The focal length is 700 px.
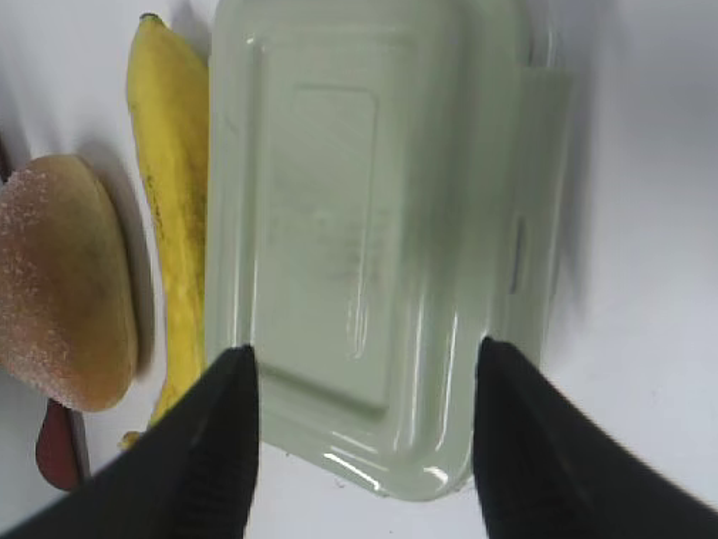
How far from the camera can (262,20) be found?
0.193 m

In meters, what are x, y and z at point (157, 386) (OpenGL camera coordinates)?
(-0.099, -0.057, -0.346)

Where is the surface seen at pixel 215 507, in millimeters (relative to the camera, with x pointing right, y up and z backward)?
(-18, -31, -92)

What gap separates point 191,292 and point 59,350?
8.0 centimetres

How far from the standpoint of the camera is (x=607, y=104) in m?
0.199

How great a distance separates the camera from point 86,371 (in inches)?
12.15

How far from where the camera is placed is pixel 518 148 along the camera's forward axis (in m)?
0.161

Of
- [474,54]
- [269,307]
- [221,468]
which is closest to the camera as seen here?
[221,468]

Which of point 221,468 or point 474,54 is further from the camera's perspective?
point 474,54

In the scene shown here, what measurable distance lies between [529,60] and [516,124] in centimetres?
1.5

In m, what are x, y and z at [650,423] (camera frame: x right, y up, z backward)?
(0.085, -0.045, -0.206)

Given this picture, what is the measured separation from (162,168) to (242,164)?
0.071 m

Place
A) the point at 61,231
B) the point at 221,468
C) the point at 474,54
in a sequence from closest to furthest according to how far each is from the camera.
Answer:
the point at 221,468 → the point at 474,54 → the point at 61,231

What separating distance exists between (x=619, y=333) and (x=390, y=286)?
75mm

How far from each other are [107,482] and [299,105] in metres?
0.132

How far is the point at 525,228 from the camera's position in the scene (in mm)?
169

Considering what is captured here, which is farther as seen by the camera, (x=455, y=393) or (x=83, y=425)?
(x=83, y=425)

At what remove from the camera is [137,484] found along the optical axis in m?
0.078

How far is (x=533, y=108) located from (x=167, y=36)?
0.174 m

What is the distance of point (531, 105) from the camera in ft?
0.525

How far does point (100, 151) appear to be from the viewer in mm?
343

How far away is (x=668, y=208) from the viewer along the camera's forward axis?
0.193 m
